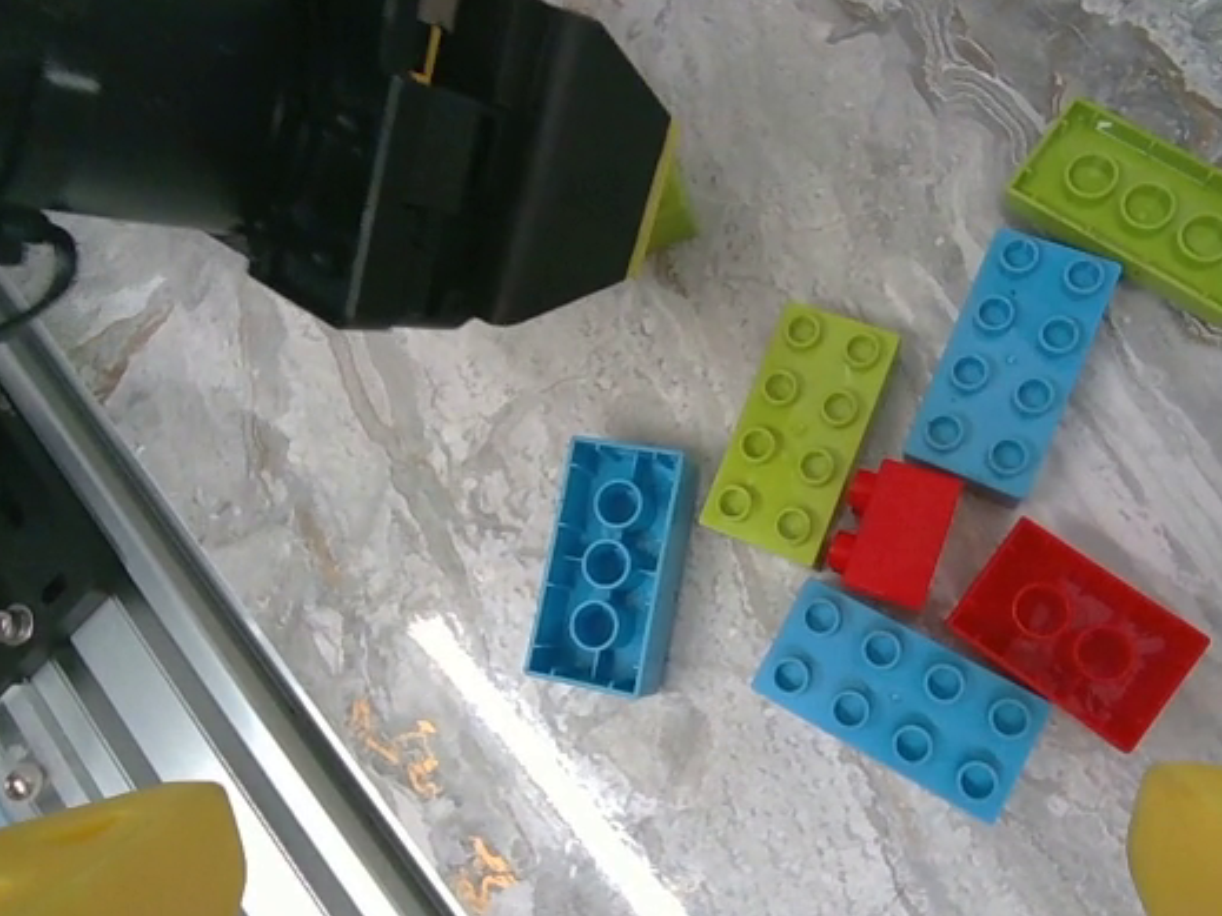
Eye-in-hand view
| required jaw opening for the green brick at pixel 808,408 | 32 millimeters. |
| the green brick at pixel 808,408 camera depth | 236 millimeters. |
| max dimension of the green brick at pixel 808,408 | 63 millimeters. |
